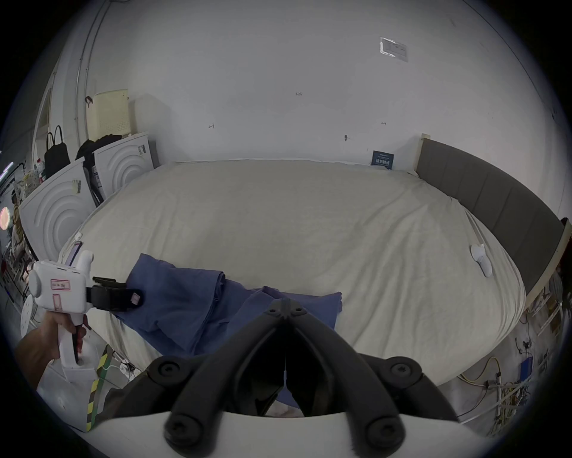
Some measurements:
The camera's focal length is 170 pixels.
Question: Guess how far the surface at x=398, y=352 is from the lens. [meters] Digits only.
Answer: 0.184

Question: Estimate the camera's range to the surface at x=322, y=193. [meters] Digits only.
Answer: 0.604

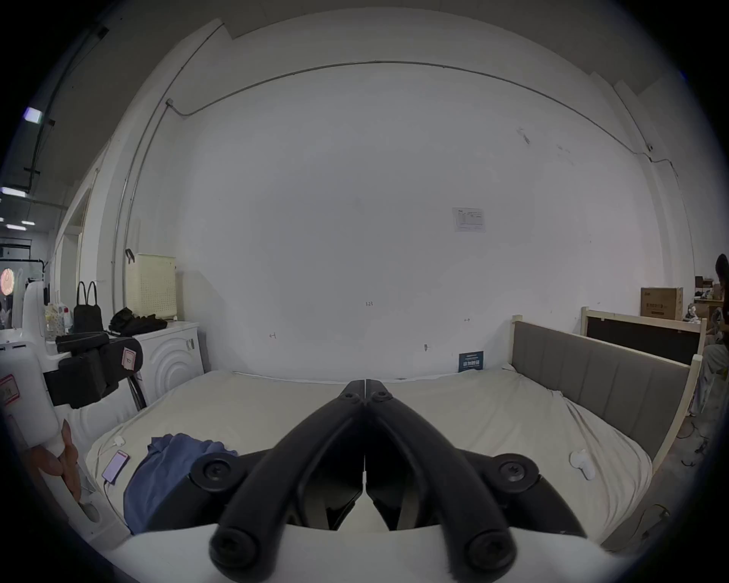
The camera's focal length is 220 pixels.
Question: Guess how far the surface at x=201, y=356 is from the lens. [meters] Digits only.
Answer: 1.366

Question: Estimate the camera's range to the surface at x=276, y=142. [meters] Digits only.
Answer: 1.311

